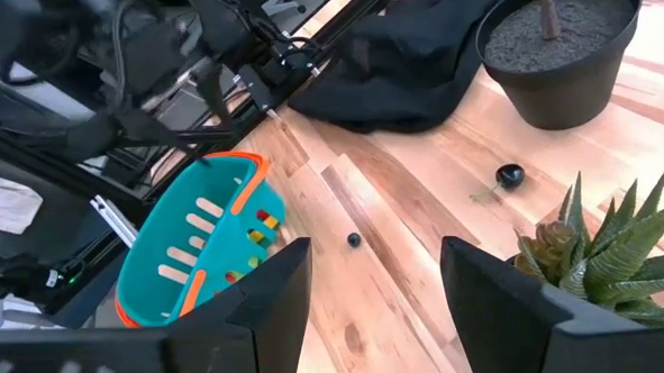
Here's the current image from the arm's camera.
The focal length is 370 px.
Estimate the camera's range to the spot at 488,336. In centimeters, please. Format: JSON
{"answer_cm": 7.6}
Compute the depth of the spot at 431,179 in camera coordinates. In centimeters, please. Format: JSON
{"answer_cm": 39.9}
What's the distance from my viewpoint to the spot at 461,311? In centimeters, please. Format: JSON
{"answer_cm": 9.0}
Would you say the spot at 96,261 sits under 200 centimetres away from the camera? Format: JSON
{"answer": true}
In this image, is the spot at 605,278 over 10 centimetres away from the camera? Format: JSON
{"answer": true}
